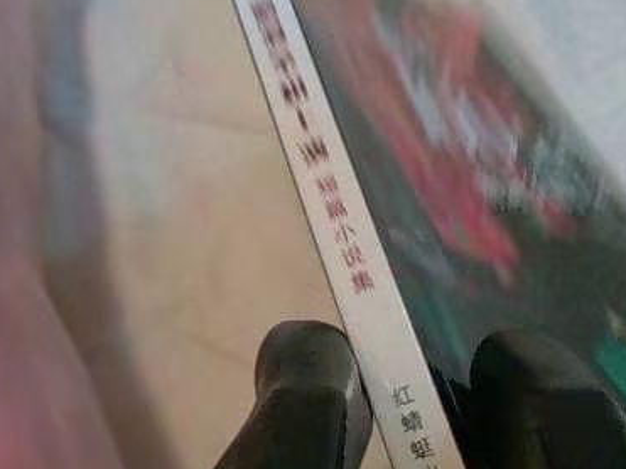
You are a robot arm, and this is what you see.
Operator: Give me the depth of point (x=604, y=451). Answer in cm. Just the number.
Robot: 6.3
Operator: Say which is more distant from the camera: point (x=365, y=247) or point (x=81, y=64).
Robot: point (x=81, y=64)
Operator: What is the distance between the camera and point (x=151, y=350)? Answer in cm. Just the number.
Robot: 23.7
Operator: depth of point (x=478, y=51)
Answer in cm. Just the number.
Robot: 27.1
